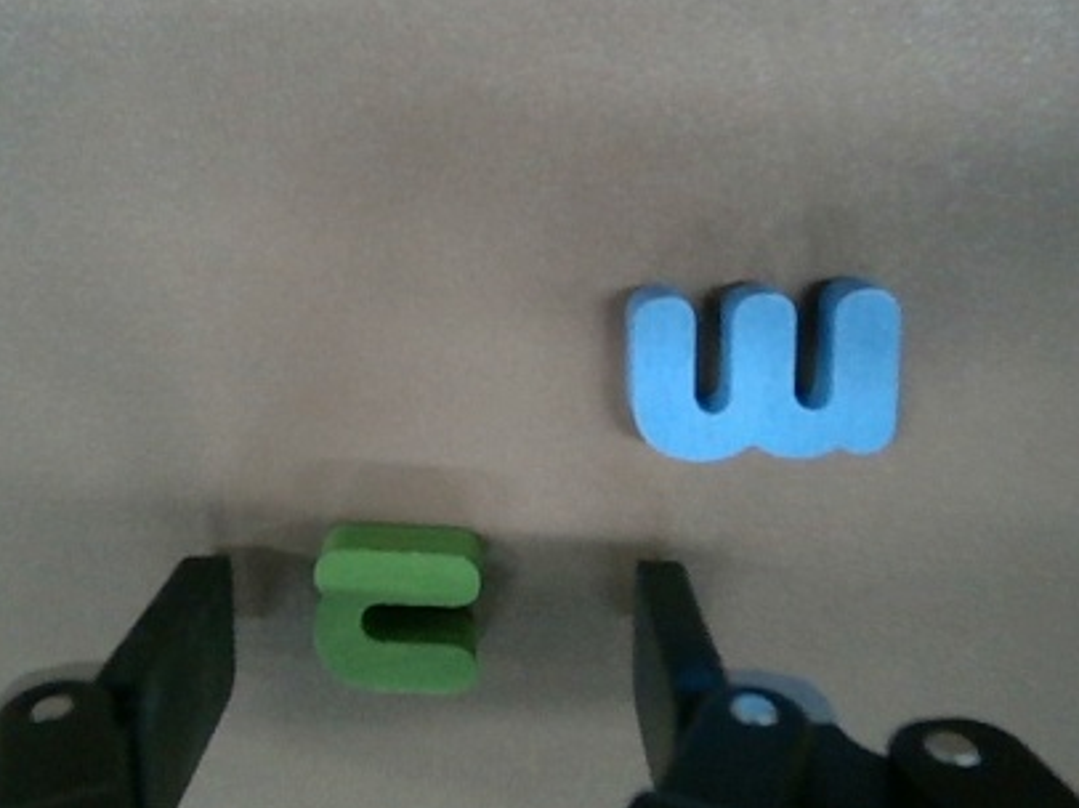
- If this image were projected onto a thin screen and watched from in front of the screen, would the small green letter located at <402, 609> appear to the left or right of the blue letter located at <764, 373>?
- Left.
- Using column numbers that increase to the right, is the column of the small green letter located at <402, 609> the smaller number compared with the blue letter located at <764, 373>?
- Yes.
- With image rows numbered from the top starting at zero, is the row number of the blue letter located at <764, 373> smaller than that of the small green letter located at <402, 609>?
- Yes.
